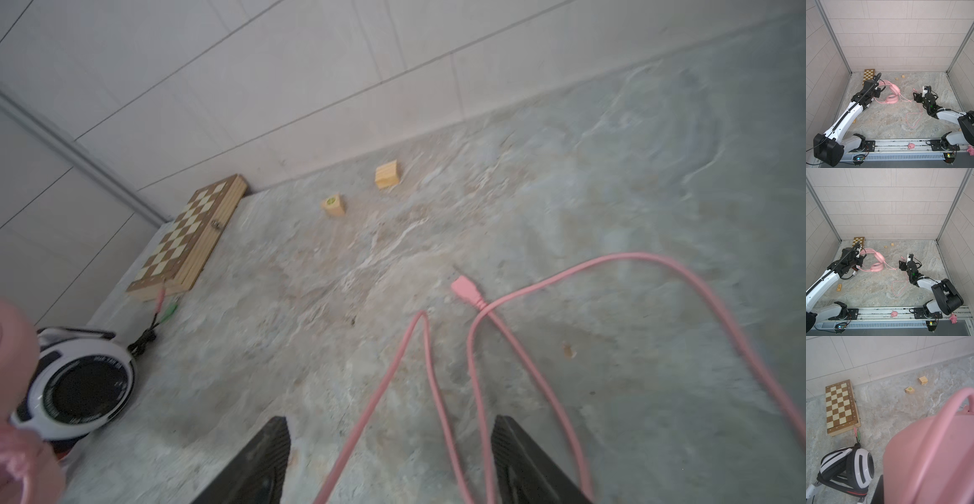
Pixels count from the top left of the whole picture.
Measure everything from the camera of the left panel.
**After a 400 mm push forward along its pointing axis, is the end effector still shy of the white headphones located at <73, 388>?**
Nope.

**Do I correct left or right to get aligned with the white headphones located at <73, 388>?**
Left, as far as I can tell.

